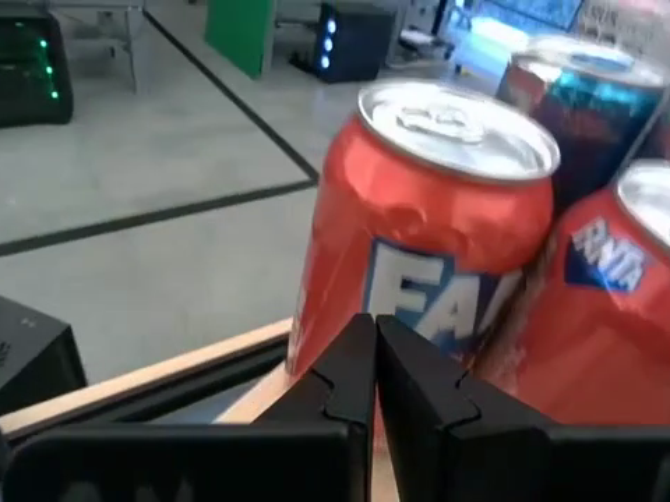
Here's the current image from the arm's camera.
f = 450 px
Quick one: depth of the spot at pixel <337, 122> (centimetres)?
250.7 centimetres
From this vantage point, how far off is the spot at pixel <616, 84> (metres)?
0.146 metres
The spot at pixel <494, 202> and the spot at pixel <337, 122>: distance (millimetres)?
2502 millimetres
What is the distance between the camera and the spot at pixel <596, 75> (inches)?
5.8 inches
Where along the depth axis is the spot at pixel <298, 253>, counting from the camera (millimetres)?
1575 millimetres
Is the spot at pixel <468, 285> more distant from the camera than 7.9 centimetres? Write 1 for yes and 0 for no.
1
